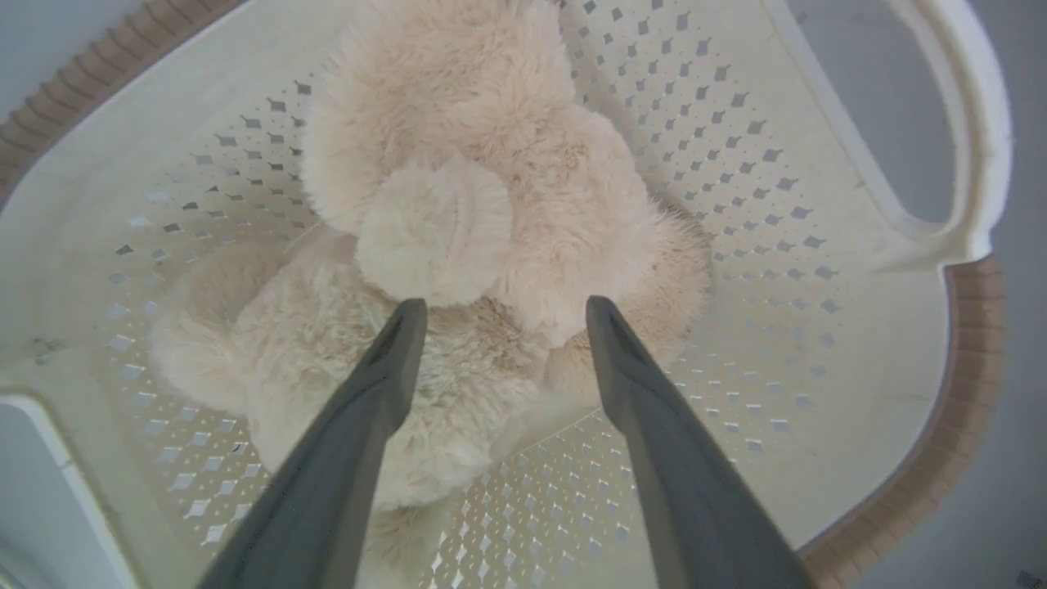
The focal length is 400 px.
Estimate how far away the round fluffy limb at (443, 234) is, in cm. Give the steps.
True span ≈ 4.8 cm
Edges: (375, 195), (502, 268)
Apparent span = √((502 - 375)² + (268 - 195)²) = 146 px
Depth = focal length × true span / apparent span = 400 × 4.8 / 146 = 13.2 cm
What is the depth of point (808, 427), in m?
0.143
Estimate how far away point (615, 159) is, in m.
0.157
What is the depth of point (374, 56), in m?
0.132
